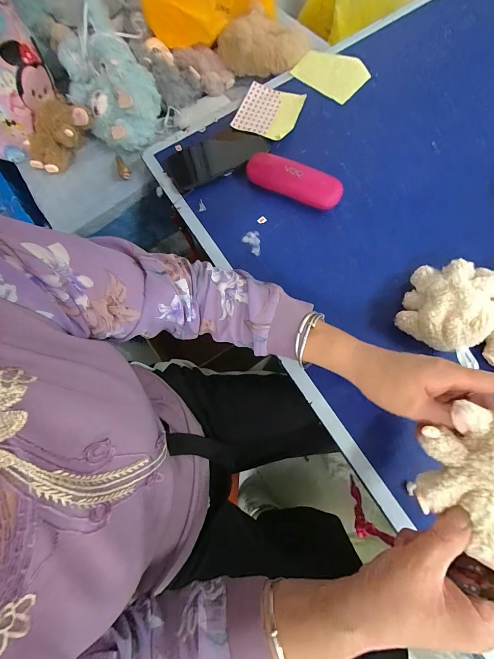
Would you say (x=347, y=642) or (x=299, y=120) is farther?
(x=299, y=120)

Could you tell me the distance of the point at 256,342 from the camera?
0.332 m

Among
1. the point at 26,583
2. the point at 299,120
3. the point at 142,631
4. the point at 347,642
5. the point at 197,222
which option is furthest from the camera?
the point at 299,120

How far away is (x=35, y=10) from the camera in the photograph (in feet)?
1.623

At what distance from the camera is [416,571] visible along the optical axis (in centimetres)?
21.9

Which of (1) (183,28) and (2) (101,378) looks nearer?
(2) (101,378)

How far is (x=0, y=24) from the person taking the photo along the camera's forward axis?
1.338 feet

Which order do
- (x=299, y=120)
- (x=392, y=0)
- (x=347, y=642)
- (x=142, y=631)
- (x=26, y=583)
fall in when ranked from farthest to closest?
(x=392, y=0)
(x=299, y=120)
(x=142, y=631)
(x=347, y=642)
(x=26, y=583)

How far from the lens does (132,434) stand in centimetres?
27.3

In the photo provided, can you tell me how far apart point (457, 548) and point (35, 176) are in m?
0.759

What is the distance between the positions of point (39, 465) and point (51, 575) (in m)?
0.078

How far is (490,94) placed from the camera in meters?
0.476

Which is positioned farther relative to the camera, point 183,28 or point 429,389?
point 183,28

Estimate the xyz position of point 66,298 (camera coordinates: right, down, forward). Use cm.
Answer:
(-13.8, -2.4, 21.6)

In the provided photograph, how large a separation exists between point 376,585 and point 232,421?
27.8cm

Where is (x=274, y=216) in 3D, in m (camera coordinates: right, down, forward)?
(0.042, -0.175, 0.439)

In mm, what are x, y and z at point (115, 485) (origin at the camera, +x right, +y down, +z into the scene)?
(-118, 139, 254)

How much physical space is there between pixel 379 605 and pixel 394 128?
608 millimetres

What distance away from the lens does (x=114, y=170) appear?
1.648 feet

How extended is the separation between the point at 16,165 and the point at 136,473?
24.33 inches

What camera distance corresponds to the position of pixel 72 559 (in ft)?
0.687

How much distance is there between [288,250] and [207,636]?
442mm

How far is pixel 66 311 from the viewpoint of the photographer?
0.224 meters
